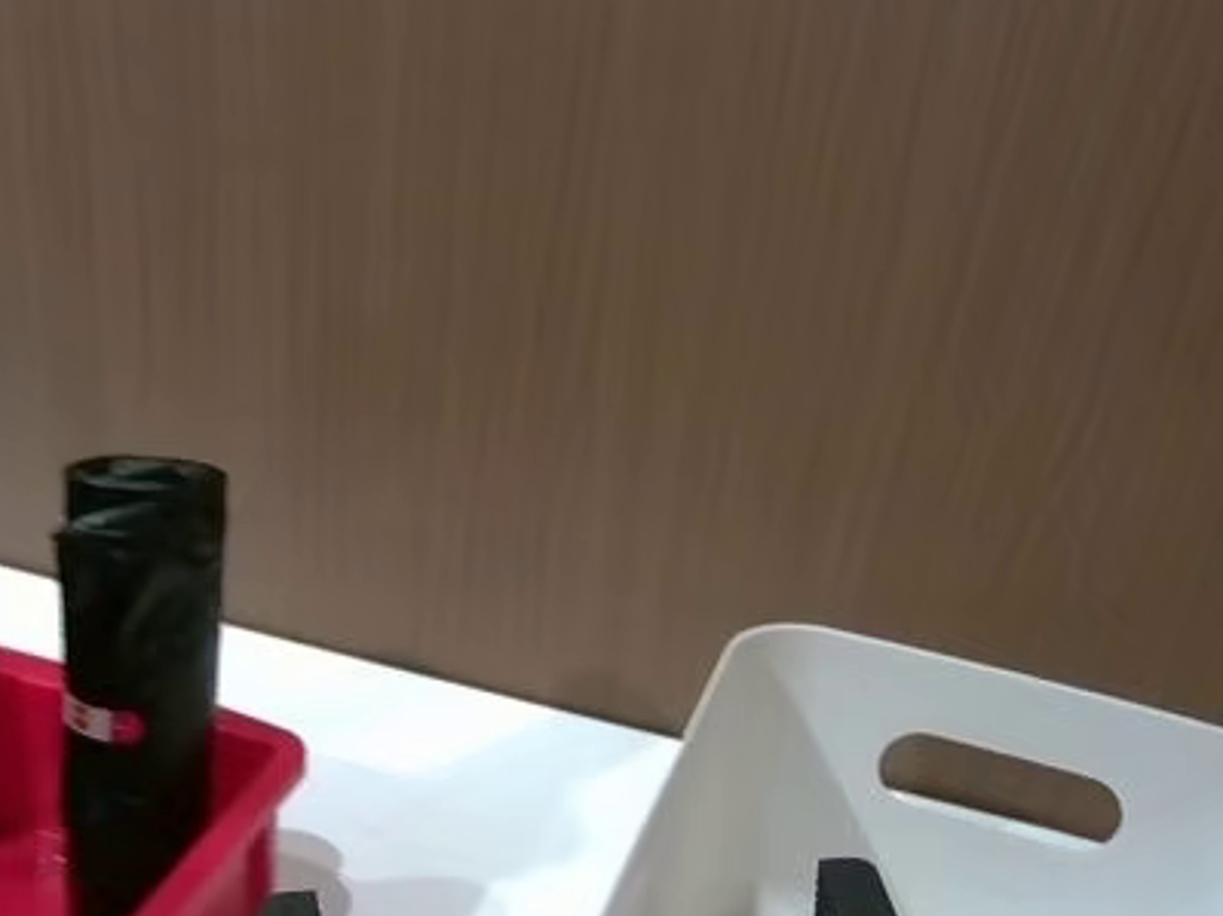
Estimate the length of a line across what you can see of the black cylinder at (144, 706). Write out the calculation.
Real size ≈ 4.2 cm
Edge pixels: (65, 706), (213, 706)
Apparent size = 213 - 65 = 148 px
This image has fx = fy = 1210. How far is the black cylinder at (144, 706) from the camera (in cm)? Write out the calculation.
Distance from the camera = focal length · real size / apparent size = 1210 · 4.2 / 148 = 34.3 cm
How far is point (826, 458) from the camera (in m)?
0.476
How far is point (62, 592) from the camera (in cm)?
34.7
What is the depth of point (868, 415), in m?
0.464
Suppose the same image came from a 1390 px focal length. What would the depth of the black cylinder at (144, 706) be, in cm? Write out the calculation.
Distance from the camera = focal length · real size / apparent size = 1390 · 4.2 / 148 = 39.4 cm
